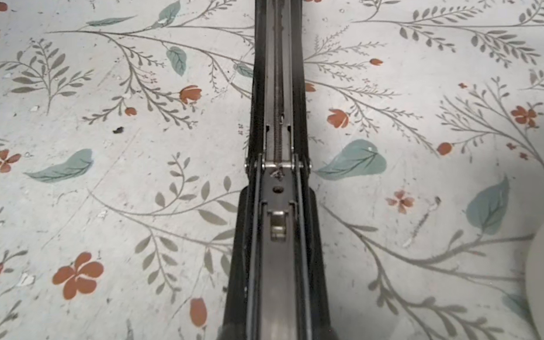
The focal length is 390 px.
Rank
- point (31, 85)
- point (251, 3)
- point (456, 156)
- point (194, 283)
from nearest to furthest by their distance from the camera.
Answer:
point (194, 283) → point (456, 156) → point (31, 85) → point (251, 3)

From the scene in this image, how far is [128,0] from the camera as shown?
9.68 inches

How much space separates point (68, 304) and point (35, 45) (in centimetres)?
14.7

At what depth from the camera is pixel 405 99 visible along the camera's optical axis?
0.670 feet

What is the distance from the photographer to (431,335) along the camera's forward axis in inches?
5.74

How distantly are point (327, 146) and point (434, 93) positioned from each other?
69 millimetres

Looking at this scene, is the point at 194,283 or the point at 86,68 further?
the point at 86,68

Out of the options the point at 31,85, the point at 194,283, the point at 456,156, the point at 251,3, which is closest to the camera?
the point at 194,283

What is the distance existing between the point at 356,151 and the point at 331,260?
52 millimetres

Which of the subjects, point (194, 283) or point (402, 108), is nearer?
point (194, 283)

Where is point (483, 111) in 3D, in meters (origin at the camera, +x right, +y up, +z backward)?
(0.110, 0.029, -0.200)

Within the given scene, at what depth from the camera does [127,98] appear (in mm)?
203

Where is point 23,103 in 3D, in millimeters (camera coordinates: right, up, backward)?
(-126, 32, -200)

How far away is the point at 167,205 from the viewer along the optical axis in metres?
0.172

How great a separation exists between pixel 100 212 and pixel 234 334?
0.110 meters

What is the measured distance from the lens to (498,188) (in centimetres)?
17.7

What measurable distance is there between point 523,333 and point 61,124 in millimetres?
213

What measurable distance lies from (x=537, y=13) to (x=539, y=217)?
0.486 ft

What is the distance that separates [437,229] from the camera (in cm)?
16.6

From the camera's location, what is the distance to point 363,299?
15.2cm

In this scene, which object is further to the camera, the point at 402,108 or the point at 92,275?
the point at 402,108

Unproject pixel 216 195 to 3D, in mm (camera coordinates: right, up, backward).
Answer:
(-24, -10, -174)

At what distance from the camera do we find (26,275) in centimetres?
15.6
